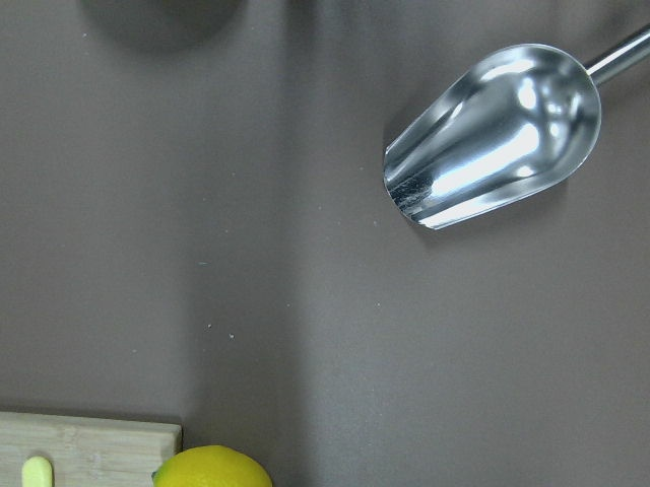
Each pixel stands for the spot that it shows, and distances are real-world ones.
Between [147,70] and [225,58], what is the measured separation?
62mm

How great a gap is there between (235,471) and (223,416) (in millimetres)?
51

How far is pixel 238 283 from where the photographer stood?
371mm

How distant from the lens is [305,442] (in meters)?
0.376

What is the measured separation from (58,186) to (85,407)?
0.593 ft

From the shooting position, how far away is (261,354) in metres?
0.374

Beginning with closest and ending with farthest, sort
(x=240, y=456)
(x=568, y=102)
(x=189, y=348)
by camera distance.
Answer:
(x=568, y=102), (x=240, y=456), (x=189, y=348)

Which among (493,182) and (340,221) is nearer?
(493,182)

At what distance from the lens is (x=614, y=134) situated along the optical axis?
353 mm

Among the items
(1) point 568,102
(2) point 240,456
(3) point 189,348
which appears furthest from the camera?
(3) point 189,348

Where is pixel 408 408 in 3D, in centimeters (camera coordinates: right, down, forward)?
(6.5, 13.1, 37.1)

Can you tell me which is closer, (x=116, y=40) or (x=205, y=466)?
(x=205, y=466)

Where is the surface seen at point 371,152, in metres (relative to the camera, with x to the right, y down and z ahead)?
(0.035, -0.069, 0.362)

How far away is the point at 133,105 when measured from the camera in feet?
1.207

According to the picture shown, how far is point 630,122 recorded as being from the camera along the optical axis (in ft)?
1.153

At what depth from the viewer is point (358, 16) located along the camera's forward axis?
0.357 m

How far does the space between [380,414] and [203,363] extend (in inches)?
5.76

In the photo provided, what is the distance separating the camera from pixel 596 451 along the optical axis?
366mm

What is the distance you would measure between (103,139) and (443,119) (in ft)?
0.858

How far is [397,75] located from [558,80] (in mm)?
112

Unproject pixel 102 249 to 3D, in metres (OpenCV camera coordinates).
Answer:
(-0.179, 0.006, 0.375)

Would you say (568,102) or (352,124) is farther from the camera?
(352,124)

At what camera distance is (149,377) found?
0.379m
